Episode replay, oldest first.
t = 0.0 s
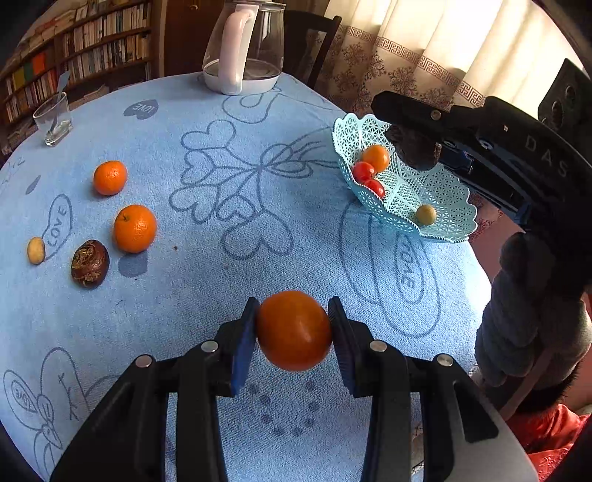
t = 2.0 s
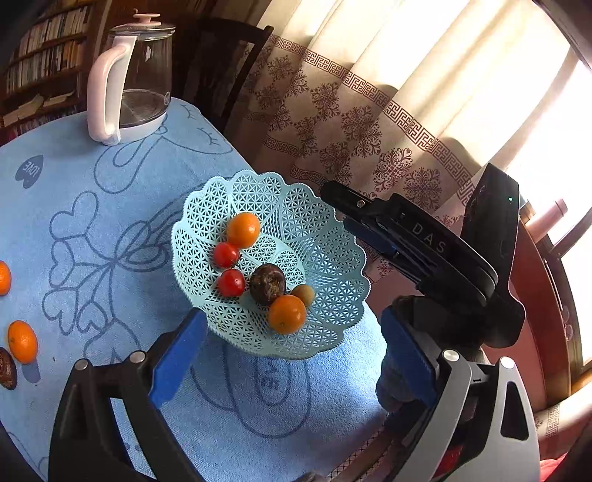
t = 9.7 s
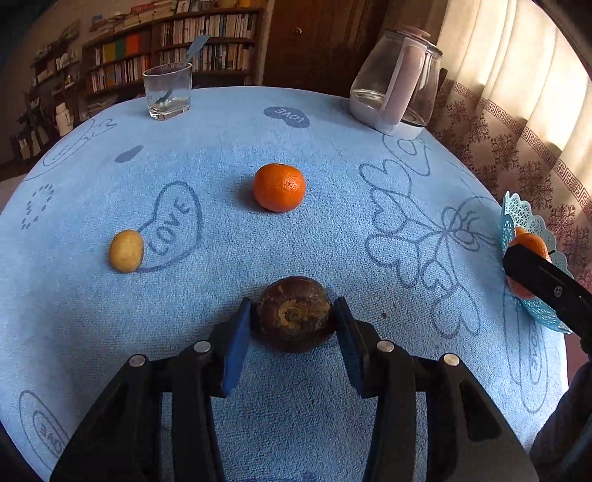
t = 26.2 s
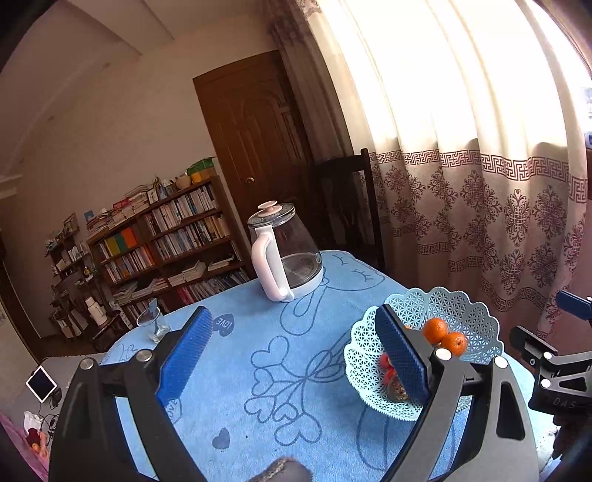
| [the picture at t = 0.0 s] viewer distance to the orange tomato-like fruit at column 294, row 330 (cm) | 9.3 |
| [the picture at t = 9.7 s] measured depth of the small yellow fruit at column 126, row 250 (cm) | 10.9 |
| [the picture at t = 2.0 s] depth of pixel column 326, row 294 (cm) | 26.4 |
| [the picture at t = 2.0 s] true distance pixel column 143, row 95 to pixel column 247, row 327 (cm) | 35.2 |
